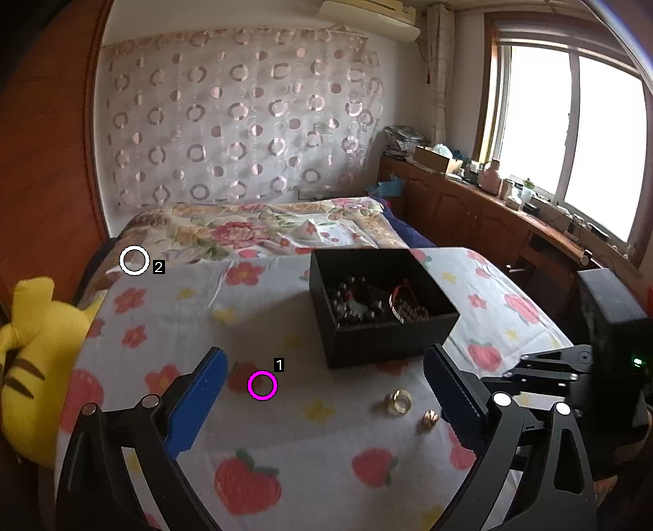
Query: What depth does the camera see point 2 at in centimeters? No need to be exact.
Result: 71 cm
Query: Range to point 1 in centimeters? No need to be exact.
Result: 20 cm
